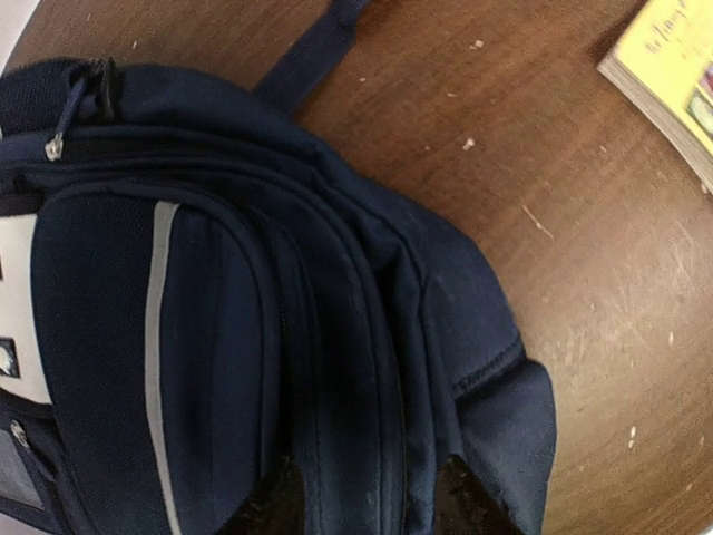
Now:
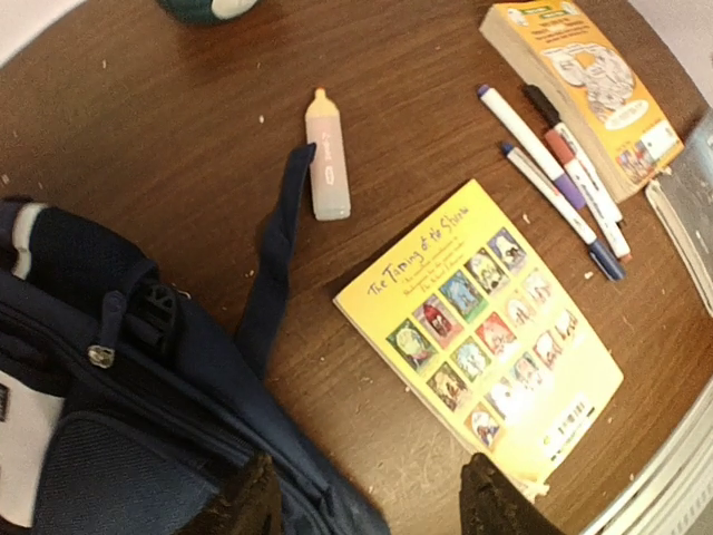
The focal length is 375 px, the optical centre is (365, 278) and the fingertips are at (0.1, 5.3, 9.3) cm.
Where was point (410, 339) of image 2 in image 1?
[706, 113]
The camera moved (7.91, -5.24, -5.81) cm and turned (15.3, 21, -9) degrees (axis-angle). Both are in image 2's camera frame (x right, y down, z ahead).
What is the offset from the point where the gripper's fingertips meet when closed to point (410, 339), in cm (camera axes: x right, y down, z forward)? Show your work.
In image 1: (706, 113)
Lens distortion: too large to triangulate
Depth ≈ 22.5 cm
Right of the camera = (x - centre x) × depth / focal length = (410 - 365) × 22.5 / 375 = 2.7 cm
Down from the camera = (y - centre y) × depth / focal length = (339 - 278) × 22.5 / 375 = 3.7 cm
Offset = (right, down, depth) - fingertips = (2.7, 3.7, 22.5) - (0.1, 5.3, 9.3) = (2.6, -1.6, 13.2) cm
Between the fingers? no
